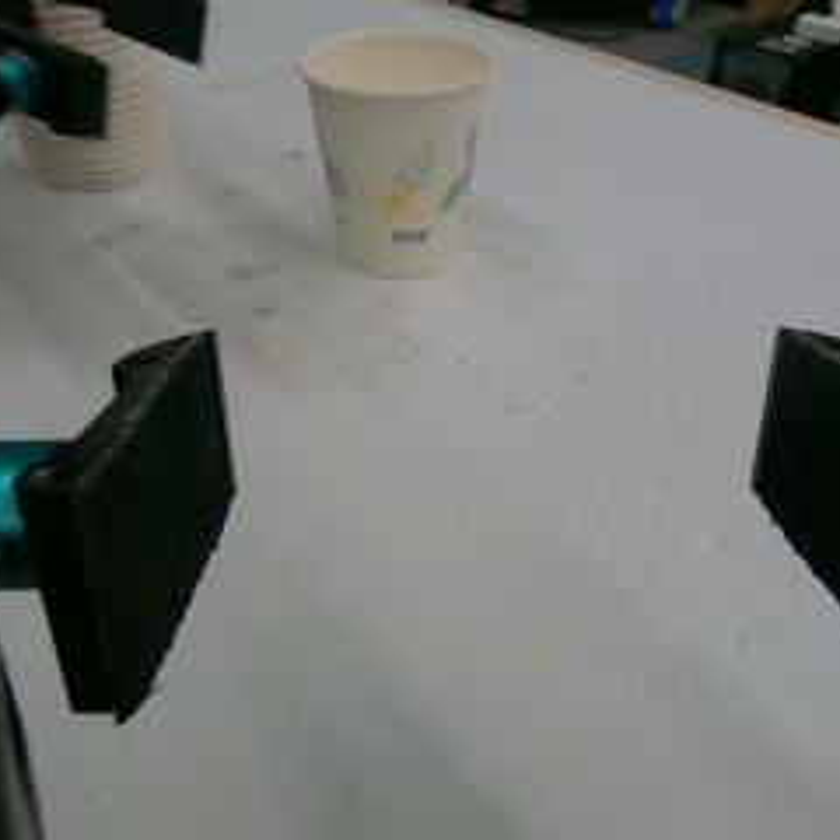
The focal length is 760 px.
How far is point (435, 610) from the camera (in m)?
0.203
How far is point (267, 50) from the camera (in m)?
0.530
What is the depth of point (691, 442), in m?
0.251
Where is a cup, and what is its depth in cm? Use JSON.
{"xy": [400, 176], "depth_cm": 28.5}
